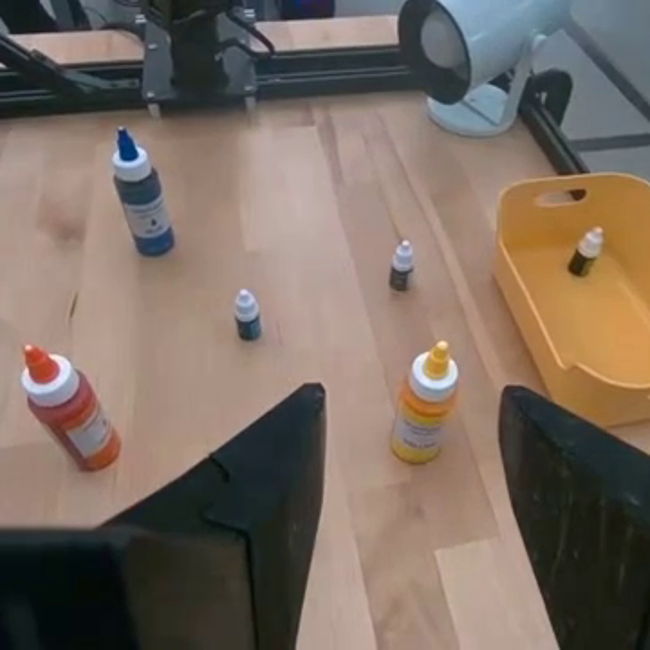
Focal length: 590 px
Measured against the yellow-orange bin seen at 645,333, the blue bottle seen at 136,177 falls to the left in the image.
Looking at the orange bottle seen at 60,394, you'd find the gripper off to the right in this shot.
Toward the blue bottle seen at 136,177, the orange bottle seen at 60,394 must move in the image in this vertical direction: up.
